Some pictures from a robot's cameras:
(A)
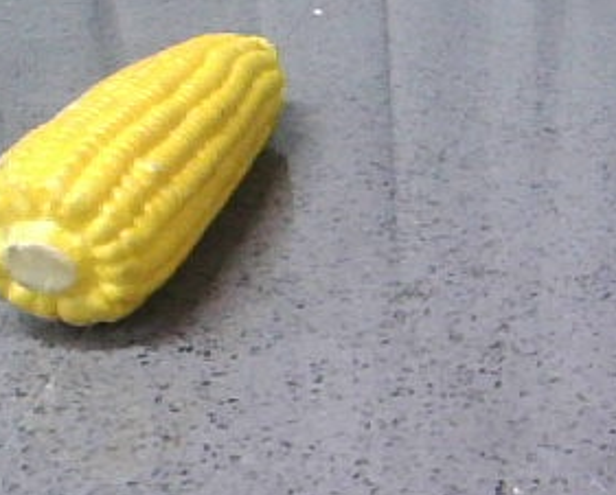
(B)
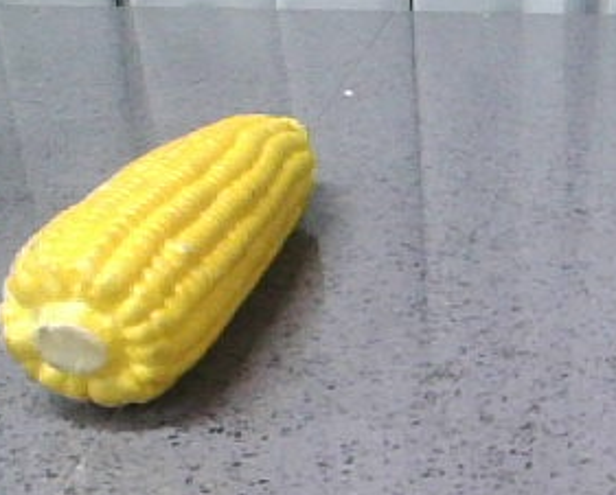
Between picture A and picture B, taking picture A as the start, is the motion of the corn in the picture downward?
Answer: yes
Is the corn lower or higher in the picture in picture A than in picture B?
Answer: higher
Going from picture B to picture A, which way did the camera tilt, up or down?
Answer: down
